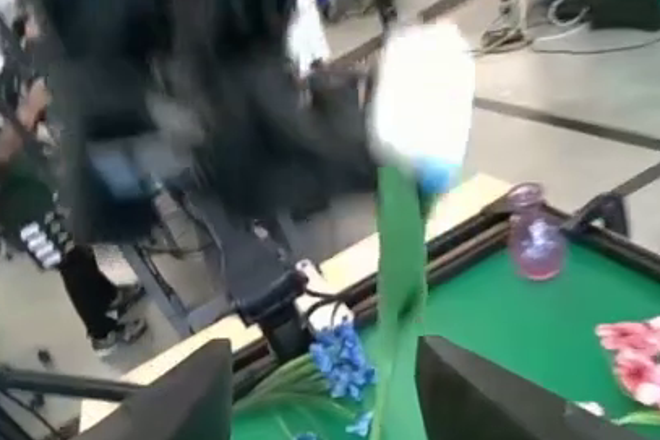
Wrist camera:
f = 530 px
Measured end to end, the small purple vase near (534,237) is approximately 110 mm.
The distance between the camera and the small purple vase near (534,237) comes out to 577 mm.
